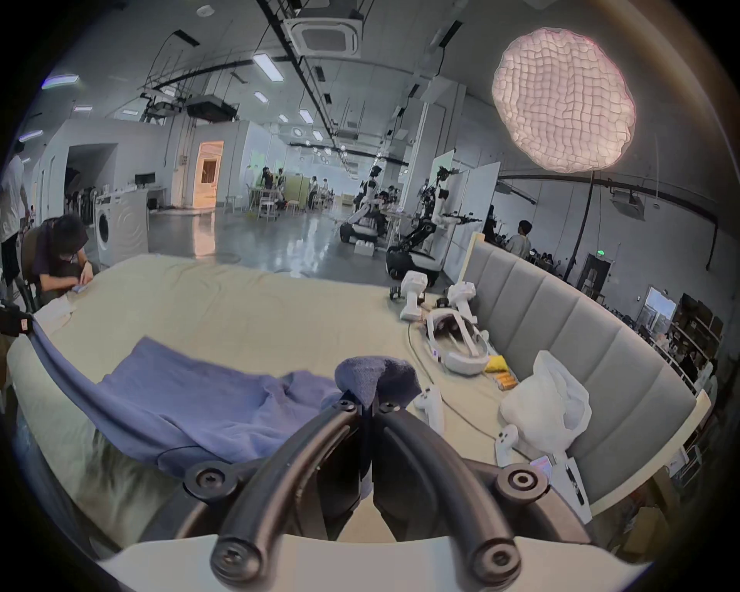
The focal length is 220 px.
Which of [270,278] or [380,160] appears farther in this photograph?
[380,160]

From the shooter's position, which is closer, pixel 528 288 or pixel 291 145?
pixel 528 288

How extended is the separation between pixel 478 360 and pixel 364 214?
3710 millimetres

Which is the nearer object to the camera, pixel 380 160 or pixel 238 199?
pixel 238 199

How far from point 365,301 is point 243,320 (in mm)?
495

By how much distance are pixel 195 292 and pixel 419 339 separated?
33.86 inches

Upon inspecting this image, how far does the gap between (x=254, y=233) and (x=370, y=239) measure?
2.15 m

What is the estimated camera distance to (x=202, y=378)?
37.9cm

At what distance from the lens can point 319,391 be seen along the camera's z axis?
44.2 centimetres

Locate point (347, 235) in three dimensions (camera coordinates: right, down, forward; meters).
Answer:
(-0.409, -1.112, 3.871)

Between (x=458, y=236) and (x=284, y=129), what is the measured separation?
6740mm

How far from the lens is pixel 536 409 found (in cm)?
39.8

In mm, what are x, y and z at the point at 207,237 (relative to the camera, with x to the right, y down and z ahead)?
(-2728, -984, 2921)

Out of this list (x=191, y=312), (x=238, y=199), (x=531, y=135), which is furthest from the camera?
(x=238, y=199)

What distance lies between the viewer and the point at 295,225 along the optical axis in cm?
464.3

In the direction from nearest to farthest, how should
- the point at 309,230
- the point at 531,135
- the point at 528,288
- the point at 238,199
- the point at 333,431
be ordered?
the point at 333,431 < the point at 528,288 < the point at 531,135 < the point at 309,230 < the point at 238,199

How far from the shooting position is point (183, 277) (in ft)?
2.42

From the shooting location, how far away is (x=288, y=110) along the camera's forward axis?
4838 mm

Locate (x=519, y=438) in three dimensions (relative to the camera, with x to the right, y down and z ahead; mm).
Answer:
(349, 331, 362)

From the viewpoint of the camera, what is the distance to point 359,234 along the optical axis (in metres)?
3.79

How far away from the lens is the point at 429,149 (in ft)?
15.81

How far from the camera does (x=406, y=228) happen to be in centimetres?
450.1

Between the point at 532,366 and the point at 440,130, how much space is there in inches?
247.84
